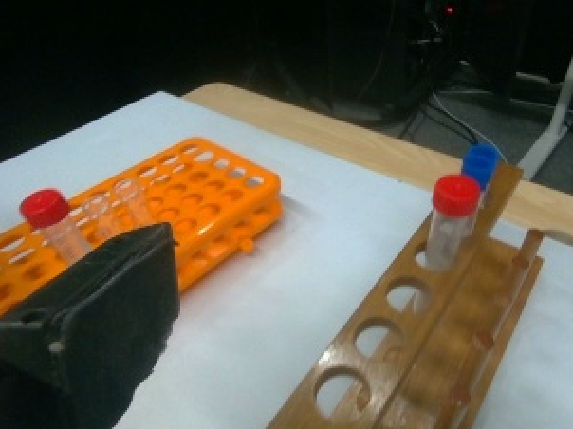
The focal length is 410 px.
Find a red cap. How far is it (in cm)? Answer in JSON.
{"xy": [44, 207], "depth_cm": 21.2}
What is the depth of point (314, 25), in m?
1.473
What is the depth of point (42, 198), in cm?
21.6
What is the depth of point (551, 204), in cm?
40.8
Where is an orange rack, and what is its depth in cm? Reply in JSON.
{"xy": [211, 192], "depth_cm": 33.2}
